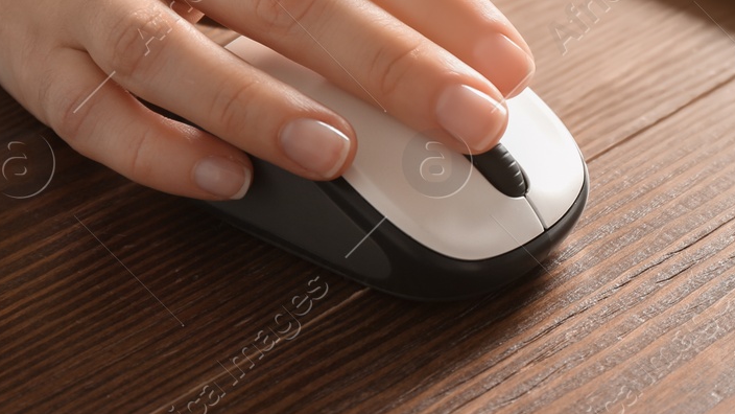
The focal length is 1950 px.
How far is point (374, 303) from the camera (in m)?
0.439
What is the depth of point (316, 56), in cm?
46.0
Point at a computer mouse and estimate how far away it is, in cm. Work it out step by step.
Position in the image: (418, 197)
Edges: (204, 203), (582, 210)
Apparent span = √((582 - 204)² + (210 - 203)²) = 378 px
True span ≈ 8.5 cm
Depth = focal length × true span / apparent span = 1950 × 8.5 / 378 = 43.8 cm
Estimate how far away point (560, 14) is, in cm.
52.6
